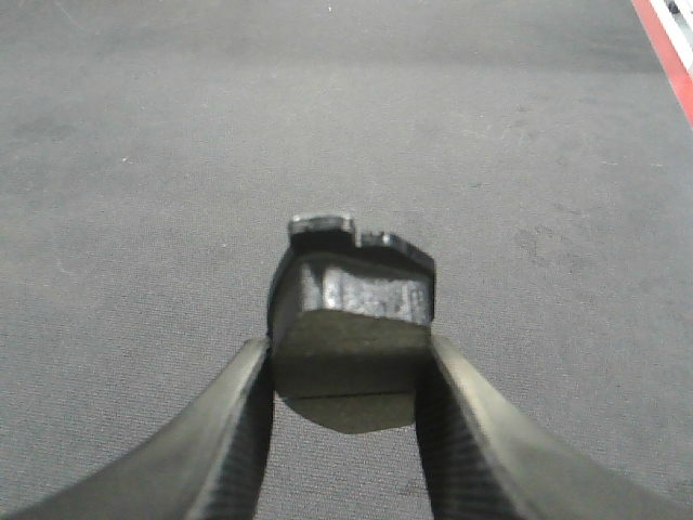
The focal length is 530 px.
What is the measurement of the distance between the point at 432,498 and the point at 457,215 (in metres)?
0.405

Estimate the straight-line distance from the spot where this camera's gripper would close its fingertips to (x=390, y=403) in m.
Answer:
0.015

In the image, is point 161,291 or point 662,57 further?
point 662,57

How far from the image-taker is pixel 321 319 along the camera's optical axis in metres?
0.103

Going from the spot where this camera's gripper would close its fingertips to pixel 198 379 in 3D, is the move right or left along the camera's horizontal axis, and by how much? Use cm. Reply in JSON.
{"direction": "left", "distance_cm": 10.5}

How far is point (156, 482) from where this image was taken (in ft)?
0.214

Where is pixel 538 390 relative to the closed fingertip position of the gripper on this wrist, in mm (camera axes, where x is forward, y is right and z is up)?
(252, 134, -73)

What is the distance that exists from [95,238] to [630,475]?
453 mm

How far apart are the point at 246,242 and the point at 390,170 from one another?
166 mm

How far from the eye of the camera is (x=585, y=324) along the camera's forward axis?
1.341 feet

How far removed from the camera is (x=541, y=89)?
63.8cm

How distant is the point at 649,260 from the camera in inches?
17.75

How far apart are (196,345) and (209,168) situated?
0.699ft

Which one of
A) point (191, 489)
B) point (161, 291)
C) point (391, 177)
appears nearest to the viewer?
point (191, 489)

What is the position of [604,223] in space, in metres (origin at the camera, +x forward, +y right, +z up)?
(0.482, 0.233, 0.017)

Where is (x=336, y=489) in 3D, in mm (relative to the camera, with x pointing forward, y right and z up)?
(332, -6, -152)

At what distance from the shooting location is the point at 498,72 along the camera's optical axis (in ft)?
2.198

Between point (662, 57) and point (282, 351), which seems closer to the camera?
point (282, 351)

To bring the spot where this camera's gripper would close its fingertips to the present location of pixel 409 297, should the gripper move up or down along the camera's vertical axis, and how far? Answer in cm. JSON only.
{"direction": "up", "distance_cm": 1.9}

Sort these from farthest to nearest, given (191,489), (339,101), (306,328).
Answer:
(339,101)
(306,328)
(191,489)

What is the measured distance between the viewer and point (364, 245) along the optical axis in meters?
0.105

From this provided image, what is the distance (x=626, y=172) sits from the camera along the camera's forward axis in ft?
1.737

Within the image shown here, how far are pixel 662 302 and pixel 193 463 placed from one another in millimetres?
442

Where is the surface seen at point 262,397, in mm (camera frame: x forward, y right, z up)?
(104, -16, -30)

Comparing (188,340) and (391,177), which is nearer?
(188,340)

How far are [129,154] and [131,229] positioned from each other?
0.385ft

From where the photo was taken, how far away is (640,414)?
359mm
